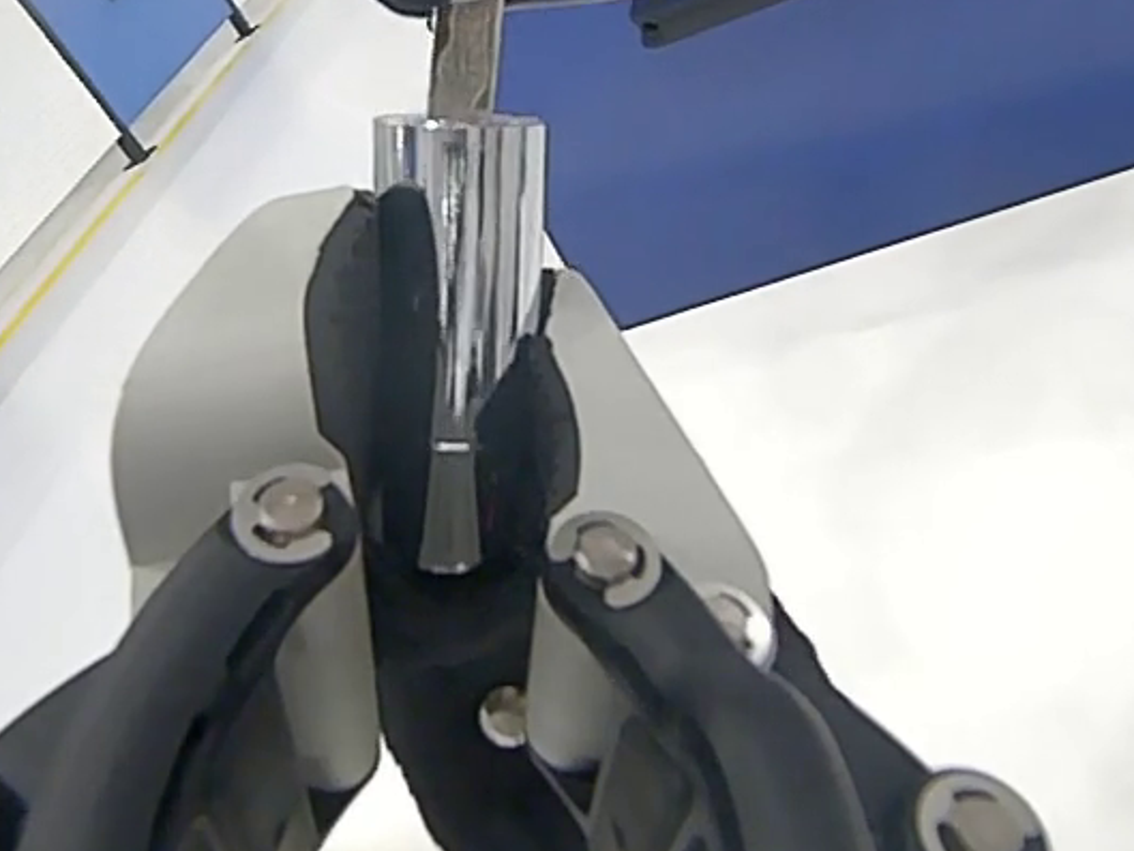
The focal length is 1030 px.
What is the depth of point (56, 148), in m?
4.31
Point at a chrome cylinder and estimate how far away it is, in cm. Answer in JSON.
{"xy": [479, 172], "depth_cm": 11.3}
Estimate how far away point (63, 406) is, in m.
2.84
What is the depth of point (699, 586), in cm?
8.9
